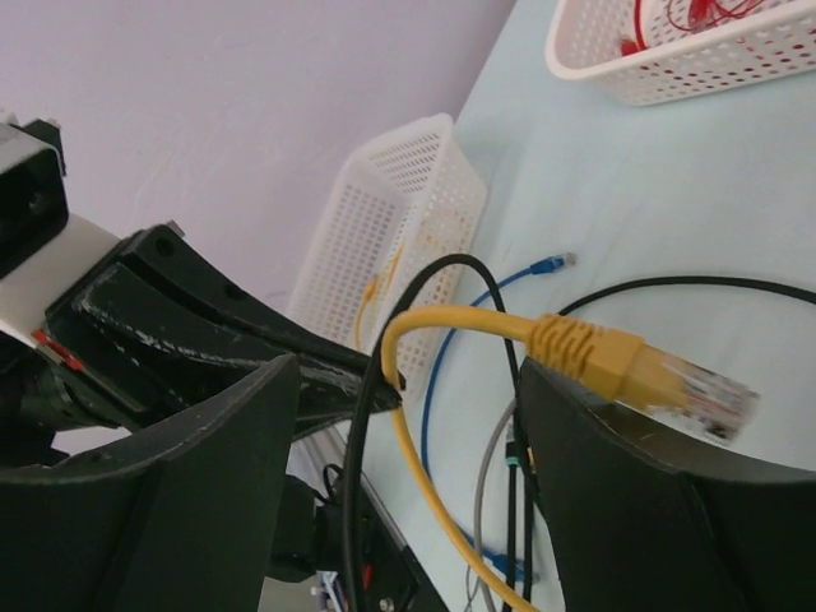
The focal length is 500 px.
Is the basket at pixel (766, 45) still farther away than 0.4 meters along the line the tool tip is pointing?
Nope
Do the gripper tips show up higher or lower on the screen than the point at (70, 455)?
Higher
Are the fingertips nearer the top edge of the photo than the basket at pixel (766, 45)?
Nope
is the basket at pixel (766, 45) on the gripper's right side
Yep
